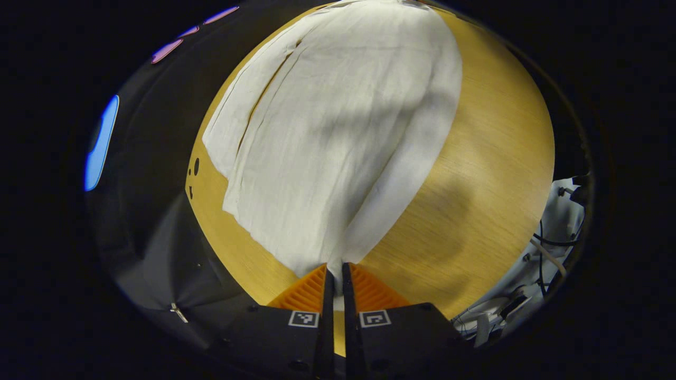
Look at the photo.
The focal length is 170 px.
### The spot at 270,161 is less than 8 cm from camera, true?
no

### Which lies at a shorter distance from the camera: the spot at 218,300 or the spot at 478,218? Reply in plain English.
The spot at 478,218 sits closer.

### Any idea how far the spot at 218,300 is from the spot at 270,161? Report lengths in centimetres. Reply in plain English.
They're about 63.7 cm apart.

### Please report the distance between the lens and the spot at 217,275. Report lengths in centimetres. Reply in plain English.
Looks like 44.0 cm.

### The spot at 288,124: more than 9 cm from the lens or not?
yes

